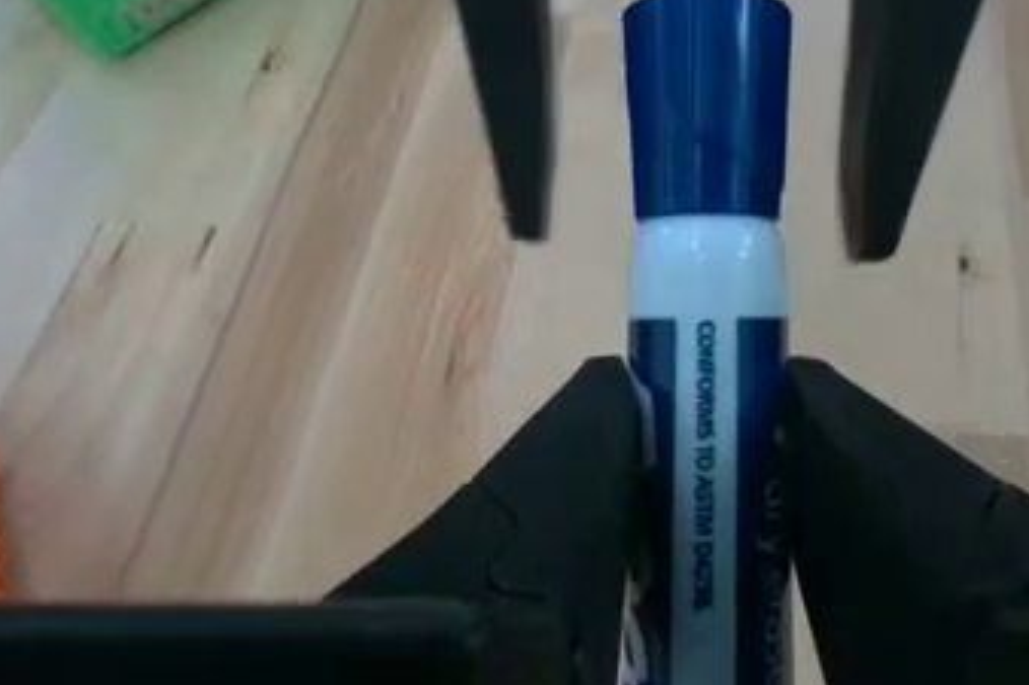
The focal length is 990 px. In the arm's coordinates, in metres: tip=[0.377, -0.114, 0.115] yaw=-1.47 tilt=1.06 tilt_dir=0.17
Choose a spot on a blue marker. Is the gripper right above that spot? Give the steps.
Blue marker: pixel (707, 138)
Spot straight below the gripper: (712, 410)
Offset right in the picture ~ 0.002 m
Offset up in the picture ~ 0.015 m
Picture right, in the arm's axes = (cos(yaw), sin(yaw)) = (cos(-1.47), sin(-1.47)) = (0.101, -0.995)
Picture up, in the arm's axes = (-sin(yaw), cos(yaw)) = (0.995, 0.101)
Move = offset right * picture right + offset up * picture up = 0.002 * (0.101, -0.995) + 0.015 * (0.995, 0.101) = (0.015, 0.000) m
Goal = tip + move = (0.377, -0.114) + (0.015, 0.000) = (0.392, -0.114) m
Distance to move = sqrt(0.015**2 + 0.000**2) = 0.015 m
Lined up (within 0.02 m)? 0.015 < 0.02, so yes
